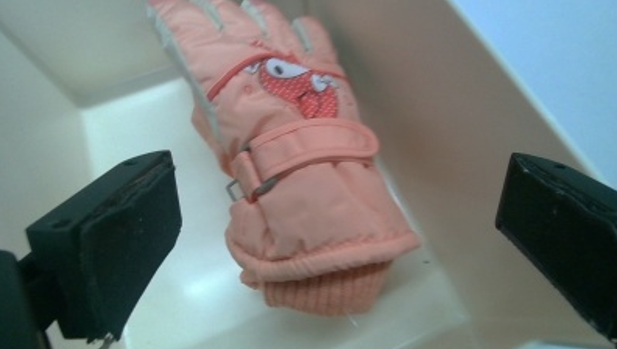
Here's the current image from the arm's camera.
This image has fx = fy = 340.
Relative to the camera, is the point at [320, 78] farther off than the point at [66, 80]? True or false?
false

Distance of the point at [488, 317] from the lens (mm)?
203

Tell me how far into the scene the glove @ [298, 165] sits, measured from the camera. In mm, please. If something is missing from the image, reply skip.
148

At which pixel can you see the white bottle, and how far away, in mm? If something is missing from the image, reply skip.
skip

